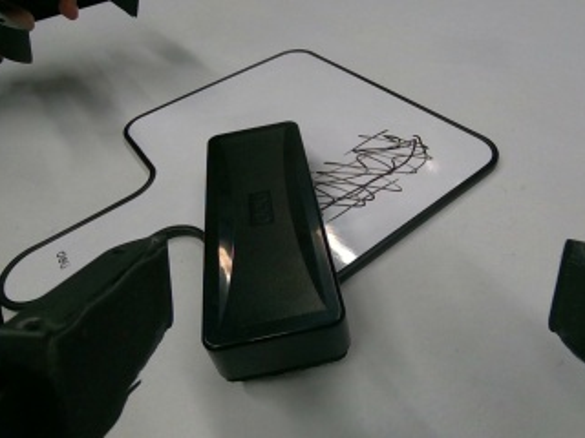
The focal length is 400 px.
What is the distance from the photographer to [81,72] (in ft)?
1.243

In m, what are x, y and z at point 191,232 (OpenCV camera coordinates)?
(-0.052, 0.007, 0.210)

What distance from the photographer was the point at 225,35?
1.277 ft

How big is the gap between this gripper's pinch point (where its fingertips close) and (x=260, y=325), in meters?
0.046

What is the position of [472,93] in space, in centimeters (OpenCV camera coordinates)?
(12.4, -8.6, 26.5)

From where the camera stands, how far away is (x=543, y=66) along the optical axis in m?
0.276

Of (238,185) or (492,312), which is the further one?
(238,185)

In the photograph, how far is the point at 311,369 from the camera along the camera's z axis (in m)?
0.153

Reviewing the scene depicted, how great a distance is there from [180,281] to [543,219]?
0.177 m

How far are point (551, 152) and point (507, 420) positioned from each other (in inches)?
6.12

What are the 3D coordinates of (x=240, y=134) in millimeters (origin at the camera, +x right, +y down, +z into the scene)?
(-27, -45, 213)

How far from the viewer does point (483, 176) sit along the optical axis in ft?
0.678

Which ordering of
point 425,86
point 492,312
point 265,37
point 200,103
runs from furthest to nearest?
point 265,37 → point 200,103 → point 425,86 → point 492,312

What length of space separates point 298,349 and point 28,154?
0.858 feet

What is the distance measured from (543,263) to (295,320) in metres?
0.115

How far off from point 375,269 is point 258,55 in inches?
9.66

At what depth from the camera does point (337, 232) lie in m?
0.195

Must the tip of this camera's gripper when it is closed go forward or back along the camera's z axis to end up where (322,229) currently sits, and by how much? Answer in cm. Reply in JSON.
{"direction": "forward", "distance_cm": 4.8}

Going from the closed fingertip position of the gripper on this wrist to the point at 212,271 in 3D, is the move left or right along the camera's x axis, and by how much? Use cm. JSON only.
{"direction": "left", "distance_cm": 4.7}

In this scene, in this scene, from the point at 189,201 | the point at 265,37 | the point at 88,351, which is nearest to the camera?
the point at 88,351

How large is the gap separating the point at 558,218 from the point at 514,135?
6.7 centimetres

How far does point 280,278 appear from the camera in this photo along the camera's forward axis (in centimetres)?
14.6

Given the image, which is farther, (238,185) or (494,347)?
(238,185)

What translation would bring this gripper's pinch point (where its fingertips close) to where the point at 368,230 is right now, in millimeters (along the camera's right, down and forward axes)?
(21, -1, 81)

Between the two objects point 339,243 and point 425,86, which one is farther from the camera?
point 425,86

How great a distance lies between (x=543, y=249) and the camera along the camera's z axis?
0.172m

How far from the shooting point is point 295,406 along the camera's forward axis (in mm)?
145
